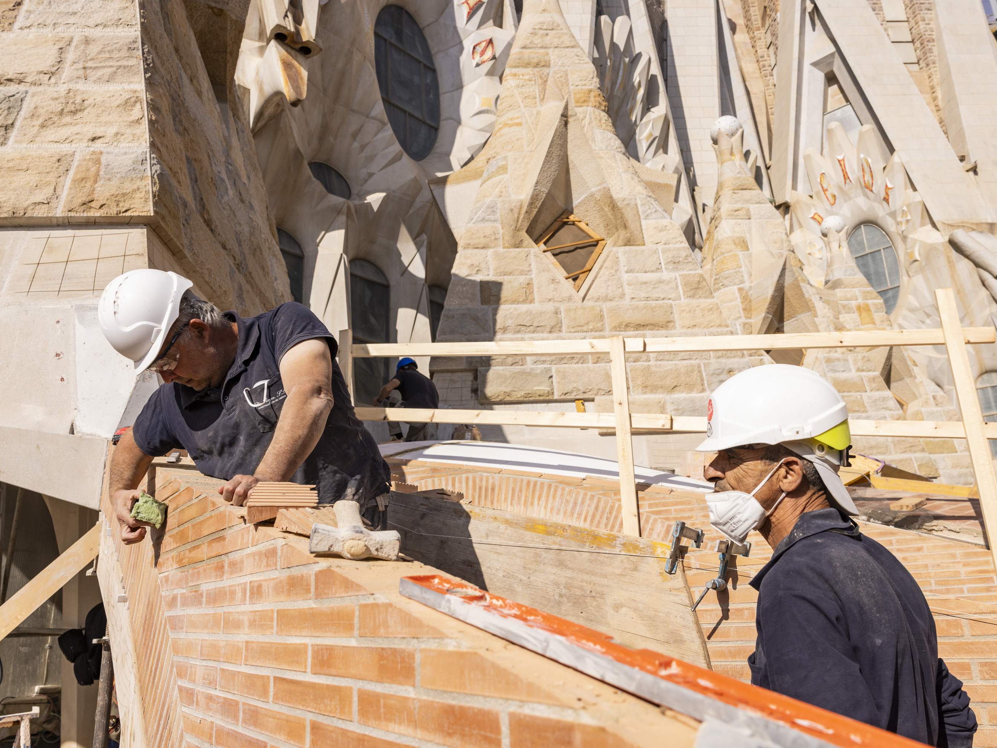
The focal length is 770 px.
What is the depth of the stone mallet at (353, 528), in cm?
148.4
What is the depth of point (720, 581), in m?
2.689
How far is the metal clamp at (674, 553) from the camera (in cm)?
280.1
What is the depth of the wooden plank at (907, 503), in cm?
437.1
